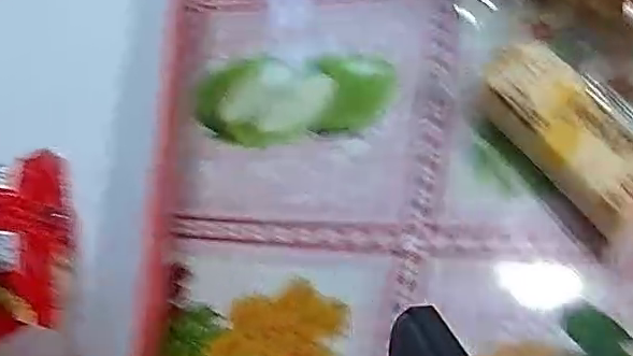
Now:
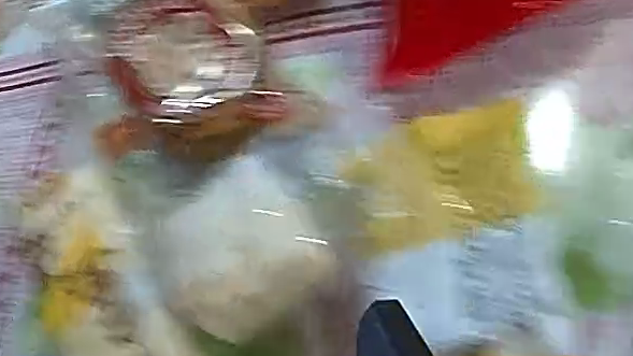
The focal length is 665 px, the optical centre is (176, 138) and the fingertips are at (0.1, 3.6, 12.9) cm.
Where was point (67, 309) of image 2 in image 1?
[572, 135]
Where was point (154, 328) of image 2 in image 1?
out of view
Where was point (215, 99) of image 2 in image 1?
out of view
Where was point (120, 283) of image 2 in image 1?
[610, 116]
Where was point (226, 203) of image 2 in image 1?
out of view
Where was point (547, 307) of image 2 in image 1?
out of view
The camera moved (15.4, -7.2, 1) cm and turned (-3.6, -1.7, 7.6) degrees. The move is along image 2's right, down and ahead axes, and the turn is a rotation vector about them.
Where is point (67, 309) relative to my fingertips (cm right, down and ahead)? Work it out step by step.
Same point in image 1: (572, 135)
Lens distortion: too large to triangulate
Depth by eye: about 16.7 cm
Right of the camera = (x - centre x) * depth / focal length = (67 - 176) * 16.7 / 665 = -2.7 cm
Down from the camera = (y - centre y) * depth / focal length = (309 - 138) * 16.7 / 665 = 4.3 cm
From the fingertips = (right, down, depth) - fingertips = (-2.7, 4.3, 16.7) - (0.1, 3.6, 12.9) = (-2.8, 0.7, 3.8) cm
If I closed now, would that point be between the fingertips? no
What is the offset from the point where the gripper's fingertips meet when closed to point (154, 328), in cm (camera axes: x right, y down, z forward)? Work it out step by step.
Same point in image 1: out of view, so can't triangulate
Depth by eye: about 15.1 cm
Right of the camera = (x - centre x) * depth / focal length = (154 - 176) * 15.1 / 665 = -0.5 cm
Down from the camera = (y - centre y) * depth / focal length = (328 - 138) * 15.1 / 665 = 4.3 cm
From the fingertips = (right, down, depth) - fingertips = (-0.5, 4.3, 15.1) - (0.1, 3.6, 12.9) = (-0.6, 0.7, 2.2) cm
If I closed now, would that point be between the fingertips? no
